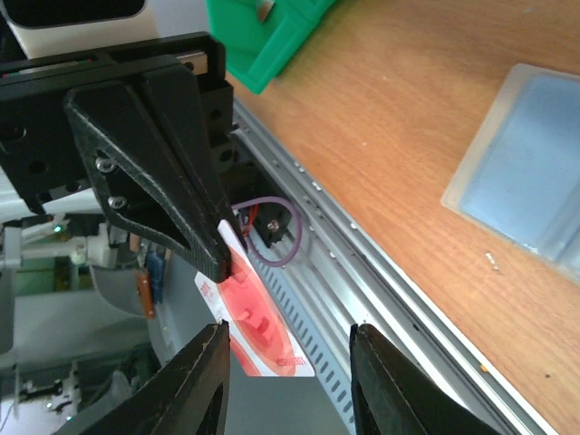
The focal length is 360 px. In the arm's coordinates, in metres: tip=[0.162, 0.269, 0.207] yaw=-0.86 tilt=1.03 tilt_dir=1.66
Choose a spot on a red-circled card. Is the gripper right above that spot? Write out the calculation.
Red-circled card: pixel (266, 348)
Where the gripper would land: (558, 284)
Offset right in the image ≈ -0.022 m
Offset up in the image ≈ -0.009 m
Image right, in the arm's axes = (cos(yaw), sin(yaw)) = (cos(-0.86), sin(-0.86)) = (0.652, -0.758)
Image up, in the arm's axes = (-sin(yaw), cos(yaw)) = (0.758, 0.652)
Move = offset right × image right + offset up × image up = -0.022 × (0.652, -0.758) + (-0.009) × (0.758, 0.652) = (-0.021, 0.011) m
New position = tip + move = (0.162, 0.269) + (-0.021, 0.011) = (0.141, 0.280) m
Length of the move = √((-0.021)² + 0.011²) = 0.024 m
Lined up (within 0.02 m)? 0.024 ≥ 0.02, so no
